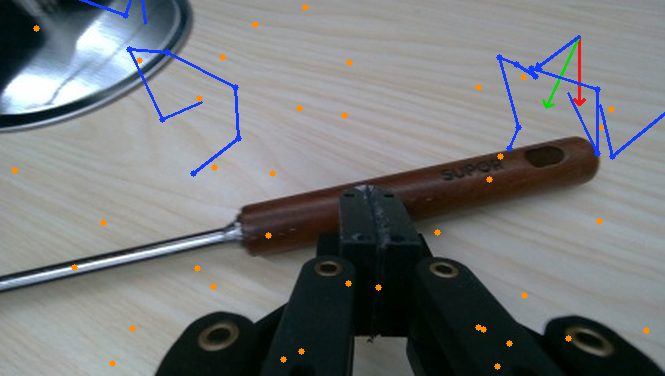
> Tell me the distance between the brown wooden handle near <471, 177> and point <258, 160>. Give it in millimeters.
Around 83mm.
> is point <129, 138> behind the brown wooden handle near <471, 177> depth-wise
Yes.
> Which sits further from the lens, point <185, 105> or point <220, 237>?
Point <185, 105>.
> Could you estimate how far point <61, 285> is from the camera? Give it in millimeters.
Around 117mm.
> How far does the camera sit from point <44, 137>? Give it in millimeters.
Around 158mm.
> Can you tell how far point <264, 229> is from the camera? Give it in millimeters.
Around 111mm.
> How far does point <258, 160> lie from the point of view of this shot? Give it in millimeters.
Around 143mm.
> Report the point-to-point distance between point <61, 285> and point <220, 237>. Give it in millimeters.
Around 57mm.
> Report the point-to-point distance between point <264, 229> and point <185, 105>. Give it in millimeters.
Around 90mm.
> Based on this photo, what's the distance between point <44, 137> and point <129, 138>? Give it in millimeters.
Around 42mm.
